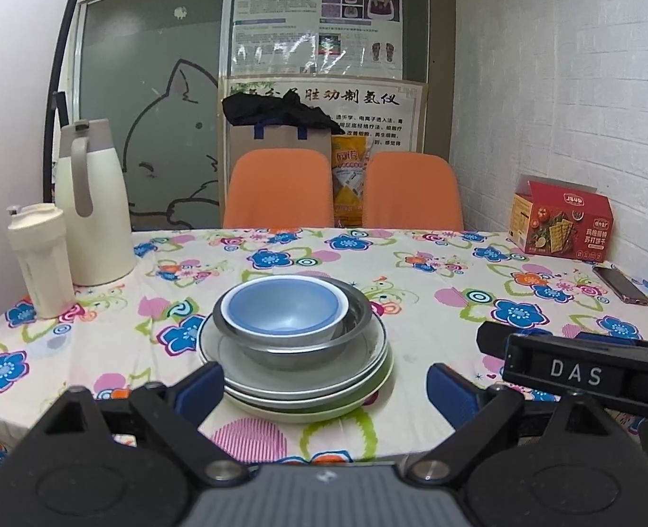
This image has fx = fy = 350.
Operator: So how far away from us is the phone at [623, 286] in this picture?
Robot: approx. 0.511 m
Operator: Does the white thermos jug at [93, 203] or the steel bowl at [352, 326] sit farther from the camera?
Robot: the white thermos jug
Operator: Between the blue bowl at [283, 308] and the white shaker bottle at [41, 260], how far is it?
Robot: approx. 0.338 m
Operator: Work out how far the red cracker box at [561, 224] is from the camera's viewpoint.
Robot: approx. 0.646 m
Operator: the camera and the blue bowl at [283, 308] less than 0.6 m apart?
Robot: yes
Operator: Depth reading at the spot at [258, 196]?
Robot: approx. 1.178 m
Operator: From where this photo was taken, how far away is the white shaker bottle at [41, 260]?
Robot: approx. 0.359 m
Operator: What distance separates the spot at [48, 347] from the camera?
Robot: approx. 0.326 m
